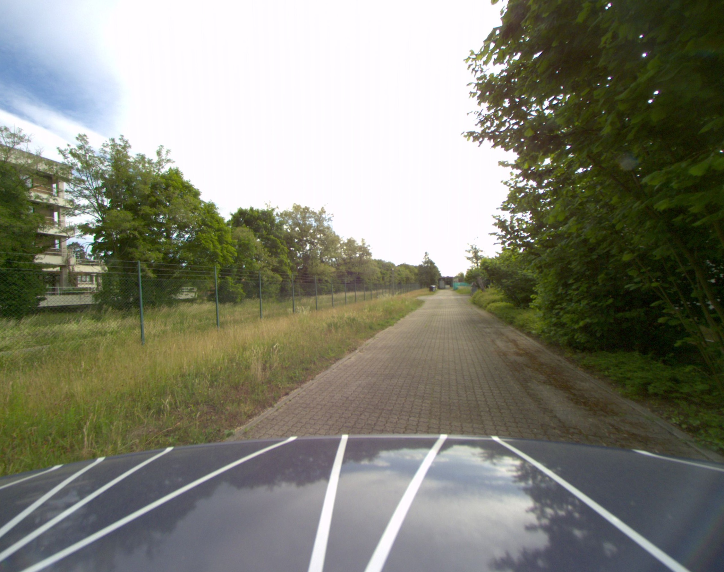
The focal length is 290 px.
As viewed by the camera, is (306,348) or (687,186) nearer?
(687,186)

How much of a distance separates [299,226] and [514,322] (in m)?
39.7

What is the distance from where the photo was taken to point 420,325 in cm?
1259

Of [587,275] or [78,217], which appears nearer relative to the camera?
[587,275]

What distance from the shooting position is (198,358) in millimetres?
5966

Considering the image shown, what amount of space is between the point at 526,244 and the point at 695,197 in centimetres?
620

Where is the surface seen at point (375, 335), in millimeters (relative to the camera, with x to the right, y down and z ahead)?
(420, 1717, 10196)

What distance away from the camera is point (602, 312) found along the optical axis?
4953 mm

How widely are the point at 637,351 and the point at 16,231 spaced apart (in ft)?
81.8

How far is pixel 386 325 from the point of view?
1250 centimetres

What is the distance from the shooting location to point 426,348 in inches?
313

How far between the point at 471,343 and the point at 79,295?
36.2 m

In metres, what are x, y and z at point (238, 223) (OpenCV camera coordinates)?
(-15.30, -7.71, 35.12)

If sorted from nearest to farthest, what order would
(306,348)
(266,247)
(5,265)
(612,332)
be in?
(612,332), (306,348), (5,265), (266,247)

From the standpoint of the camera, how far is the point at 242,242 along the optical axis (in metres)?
27.9

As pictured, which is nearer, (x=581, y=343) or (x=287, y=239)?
(x=581, y=343)

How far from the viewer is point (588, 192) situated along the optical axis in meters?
3.45

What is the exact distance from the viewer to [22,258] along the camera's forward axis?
49.4 feet

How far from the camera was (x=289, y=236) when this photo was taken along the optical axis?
41.2m

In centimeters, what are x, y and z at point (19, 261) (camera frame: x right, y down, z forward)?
(-1896, -133, 1501)

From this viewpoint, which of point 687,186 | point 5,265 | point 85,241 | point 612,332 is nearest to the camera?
point 687,186

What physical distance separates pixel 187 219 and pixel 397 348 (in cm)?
1911

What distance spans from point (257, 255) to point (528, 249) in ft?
94.0
